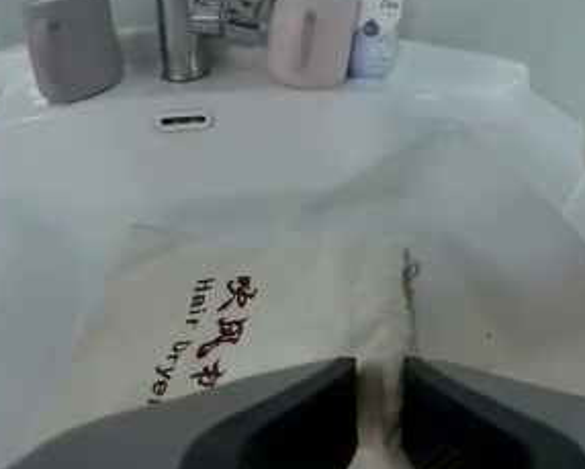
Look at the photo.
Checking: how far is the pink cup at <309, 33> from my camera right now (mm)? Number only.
243
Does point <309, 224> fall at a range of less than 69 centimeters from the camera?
yes
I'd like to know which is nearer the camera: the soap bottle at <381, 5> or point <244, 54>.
soap bottle at <381, 5>
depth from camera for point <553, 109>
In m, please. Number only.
0.337
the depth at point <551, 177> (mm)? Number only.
239
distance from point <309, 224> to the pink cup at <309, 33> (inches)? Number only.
7.6
